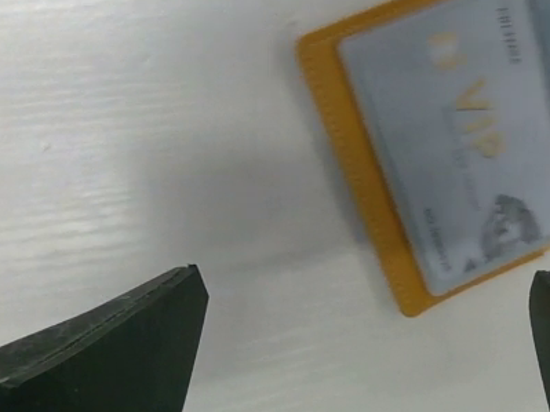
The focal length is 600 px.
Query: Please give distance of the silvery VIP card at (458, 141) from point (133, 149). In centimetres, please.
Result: about 10.1 centimeters
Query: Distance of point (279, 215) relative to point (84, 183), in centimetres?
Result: about 5.9 centimeters
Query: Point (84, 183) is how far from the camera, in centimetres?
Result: about 19.4 centimeters
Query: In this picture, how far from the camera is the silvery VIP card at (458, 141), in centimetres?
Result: about 18.8 centimeters
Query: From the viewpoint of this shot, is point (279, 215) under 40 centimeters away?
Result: yes
